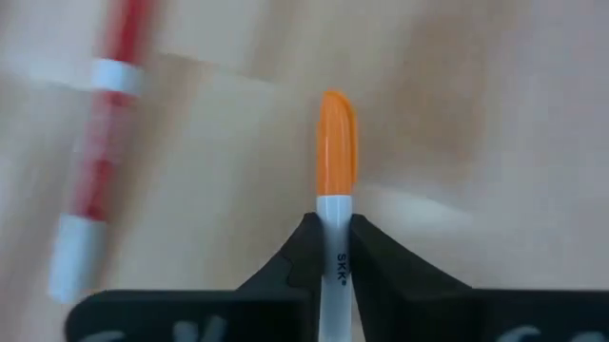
Question: Determine the axial distance between the fingertips and the orange-capped marker @ (x=337, y=126). Use a full sentence.
Answer: The approach depth from the fingertips to the orange-capped marker @ (x=337, y=126) is about 1.2 cm.

Question: The orange-capped marker @ (x=337, y=126): lateral and vertical shift needed to align the TCP? Use a full sentence.
Answer: The lateral and vertical move bringing the gripper in line with the orange-capped marker @ (x=337, y=126) is 0.0 cm left and 3.2 cm up.

